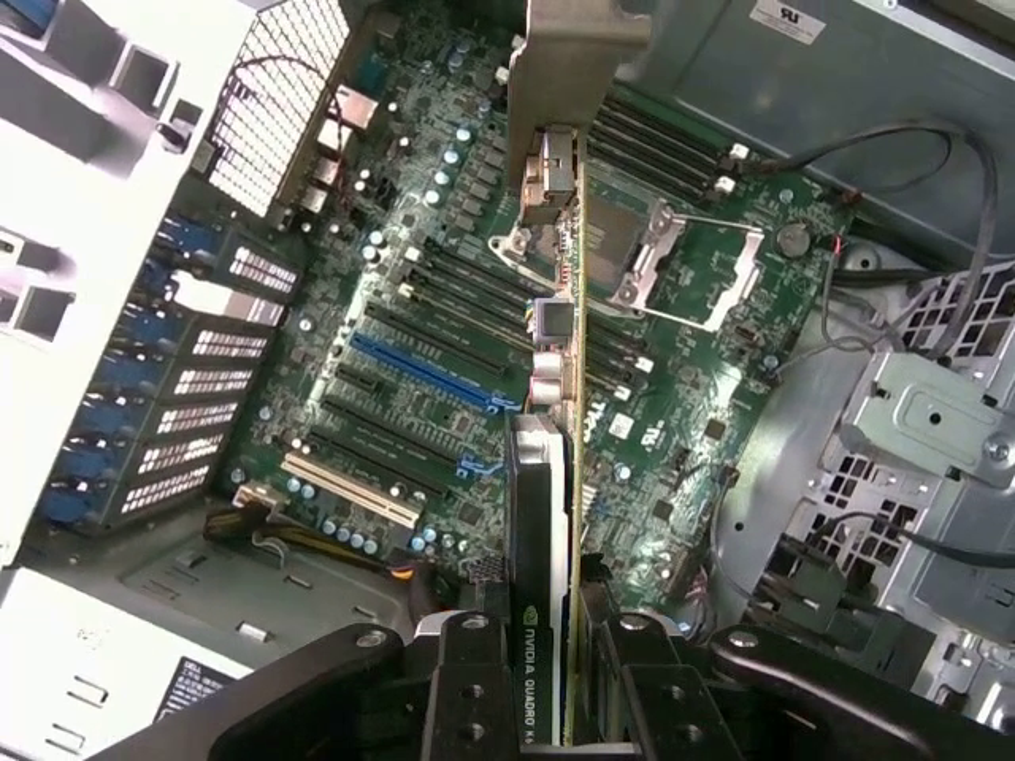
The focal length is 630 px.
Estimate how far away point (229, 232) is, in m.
0.266
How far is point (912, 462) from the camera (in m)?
0.305
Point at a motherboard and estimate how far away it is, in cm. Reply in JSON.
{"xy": [400, 363], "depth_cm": 37.2}
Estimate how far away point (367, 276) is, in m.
0.375
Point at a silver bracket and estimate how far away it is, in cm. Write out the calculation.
Location: (917, 413)
Endpoints: (922, 469), (951, 373)
Apparent size = √((951 - 922)² + (469 - 373)²) = 100 px
Real size ≈ 4.9 cm
Distance = focal length × real size / apparent size = 630 × 4.9 / 100 = 30.9 cm
